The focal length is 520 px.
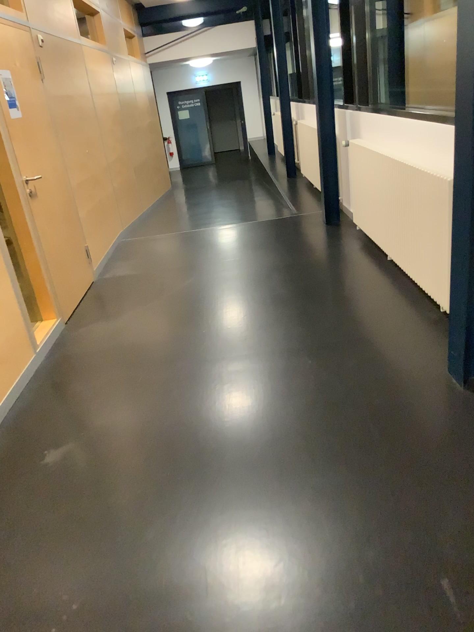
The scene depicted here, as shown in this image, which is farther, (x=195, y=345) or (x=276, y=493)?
(x=195, y=345)

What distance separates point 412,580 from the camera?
1.55 metres

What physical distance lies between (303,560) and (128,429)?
1114mm

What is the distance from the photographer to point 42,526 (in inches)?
77.3

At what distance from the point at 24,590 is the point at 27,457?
0.76 m

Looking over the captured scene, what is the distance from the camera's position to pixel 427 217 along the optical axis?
2.92 meters

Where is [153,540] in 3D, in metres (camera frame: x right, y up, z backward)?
(-0.29, -0.81, -1.82)

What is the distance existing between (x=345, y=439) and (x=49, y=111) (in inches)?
137

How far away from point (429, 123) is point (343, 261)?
1.35 m

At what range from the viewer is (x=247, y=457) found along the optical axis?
2180 millimetres

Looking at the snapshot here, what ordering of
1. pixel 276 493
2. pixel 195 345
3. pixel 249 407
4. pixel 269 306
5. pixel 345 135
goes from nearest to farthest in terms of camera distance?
pixel 276 493 < pixel 249 407 < pixel 195 345 < pixel 269 306 < pixel 345 135

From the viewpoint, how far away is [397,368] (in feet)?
8.67

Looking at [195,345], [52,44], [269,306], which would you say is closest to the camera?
[195,345]

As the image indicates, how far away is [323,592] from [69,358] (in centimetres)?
223

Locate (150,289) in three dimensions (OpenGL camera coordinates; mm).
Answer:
(-702, 167, -4312)

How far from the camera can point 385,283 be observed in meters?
3.70

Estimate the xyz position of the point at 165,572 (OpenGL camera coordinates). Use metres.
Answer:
(-0.23, -0.85, -1.70)

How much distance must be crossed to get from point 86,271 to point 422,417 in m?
3.16

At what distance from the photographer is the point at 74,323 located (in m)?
3.81

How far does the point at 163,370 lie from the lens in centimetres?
297

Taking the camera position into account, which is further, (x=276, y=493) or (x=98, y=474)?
(x=98, y=474)

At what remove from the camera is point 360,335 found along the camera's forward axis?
3020 mm

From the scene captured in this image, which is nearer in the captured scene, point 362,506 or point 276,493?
point 362,506
